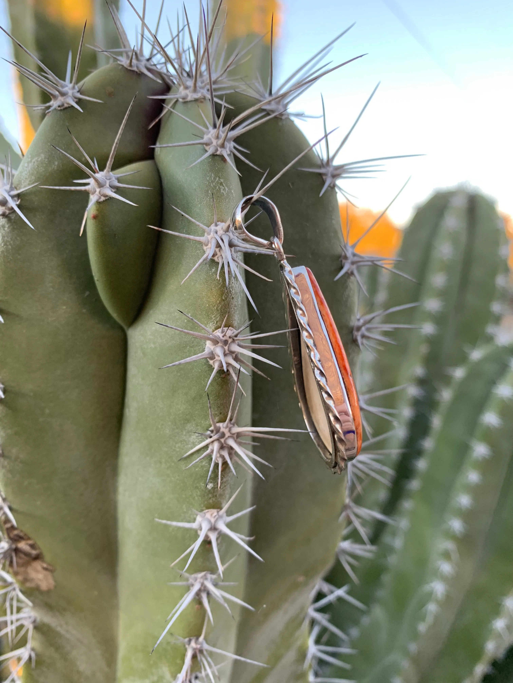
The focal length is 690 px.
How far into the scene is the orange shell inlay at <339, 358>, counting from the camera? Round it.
11 cm
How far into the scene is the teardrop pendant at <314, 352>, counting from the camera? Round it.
11 cm
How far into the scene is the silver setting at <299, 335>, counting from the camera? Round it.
12 cm
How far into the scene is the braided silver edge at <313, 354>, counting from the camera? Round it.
11 cm
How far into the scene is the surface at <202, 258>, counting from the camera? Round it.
11 cm
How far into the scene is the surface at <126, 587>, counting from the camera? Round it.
14 cm
